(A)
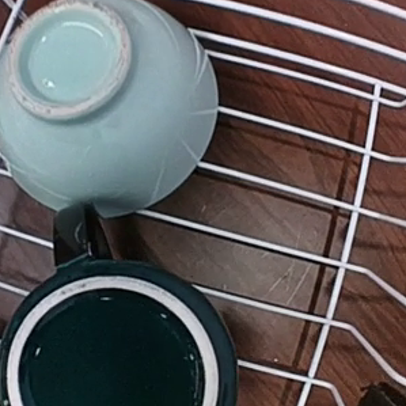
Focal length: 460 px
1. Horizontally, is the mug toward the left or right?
left
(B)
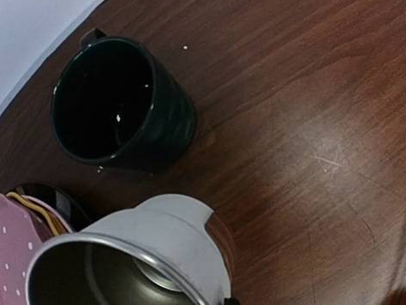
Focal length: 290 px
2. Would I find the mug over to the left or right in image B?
left
